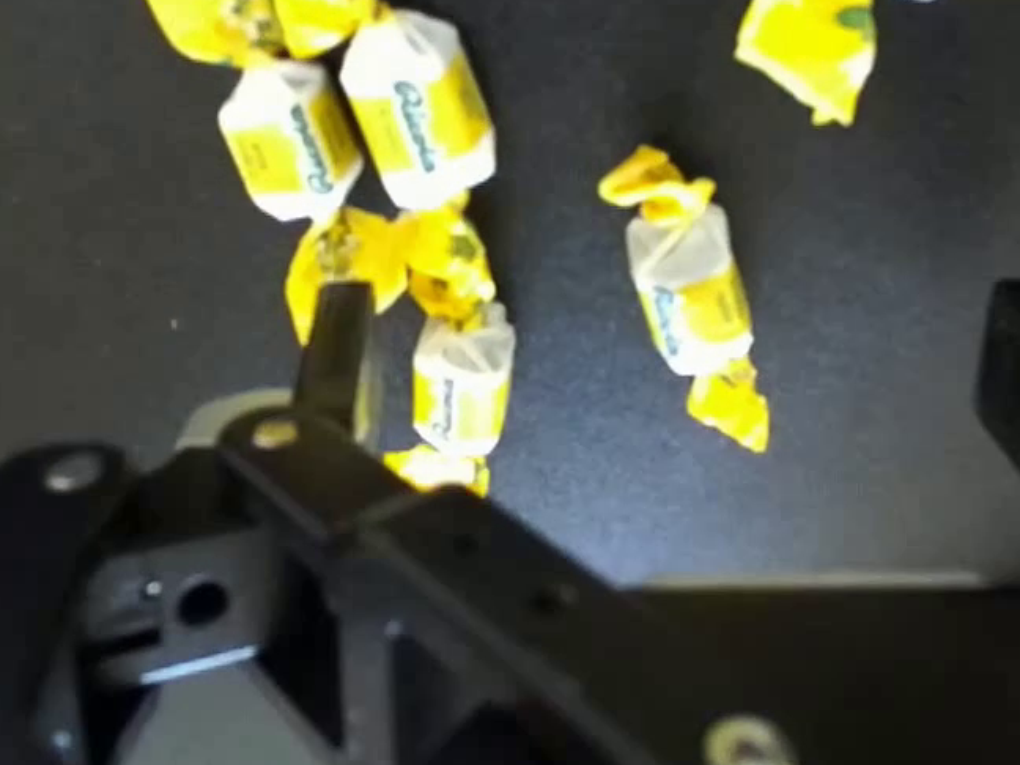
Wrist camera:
[request] How much jaw opening does the yellow-and-white wrapped candy require (inches)? Number only.
[reply] 0.6
[request] Estimate depth: the yellow-and-white wrapped candy. Measure in inches. Number only.
[reply] 6.6
